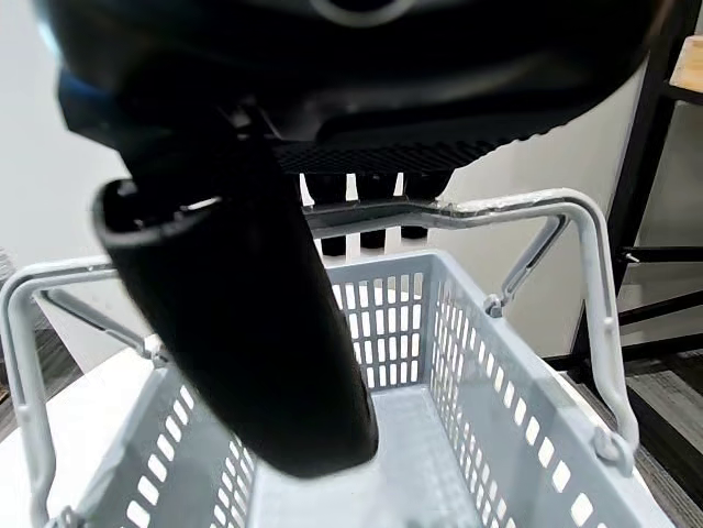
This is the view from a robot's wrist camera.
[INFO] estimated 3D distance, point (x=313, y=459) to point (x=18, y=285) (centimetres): 13.6
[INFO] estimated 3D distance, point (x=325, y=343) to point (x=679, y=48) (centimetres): 76.2
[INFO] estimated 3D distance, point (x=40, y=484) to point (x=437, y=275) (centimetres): 30.7
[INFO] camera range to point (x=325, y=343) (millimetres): 67
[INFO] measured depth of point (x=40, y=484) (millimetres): 142
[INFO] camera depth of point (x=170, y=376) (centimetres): 25.3
